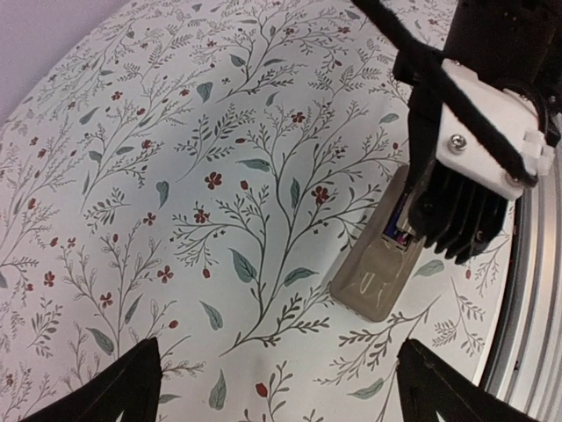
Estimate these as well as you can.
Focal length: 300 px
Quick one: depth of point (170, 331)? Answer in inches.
8.4 inches

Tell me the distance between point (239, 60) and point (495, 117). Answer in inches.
12.3 inches

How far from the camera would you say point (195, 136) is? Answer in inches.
11.4 inches

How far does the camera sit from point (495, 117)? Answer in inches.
3.7 inches

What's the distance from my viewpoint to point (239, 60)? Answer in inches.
13.2 inches

